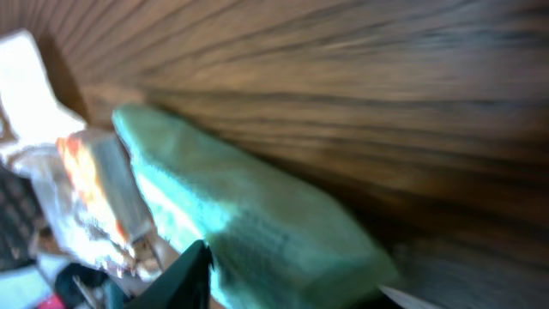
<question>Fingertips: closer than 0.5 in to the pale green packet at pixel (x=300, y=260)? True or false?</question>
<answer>False.</answer>
